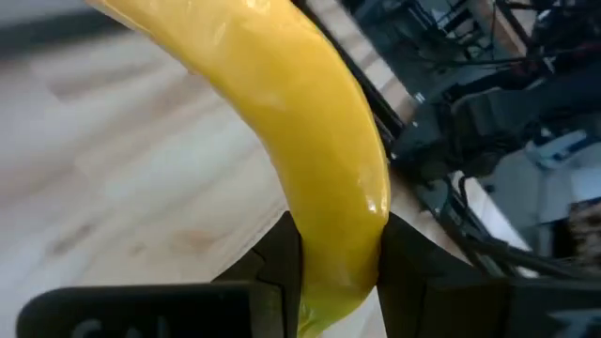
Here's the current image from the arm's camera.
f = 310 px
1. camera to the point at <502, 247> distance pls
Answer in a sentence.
It's 18 inches away.
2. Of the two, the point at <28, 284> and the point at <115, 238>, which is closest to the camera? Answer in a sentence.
The point at <28, 284> is closer to the camera.
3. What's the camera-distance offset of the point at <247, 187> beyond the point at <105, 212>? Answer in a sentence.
My estimate is 3 inches.
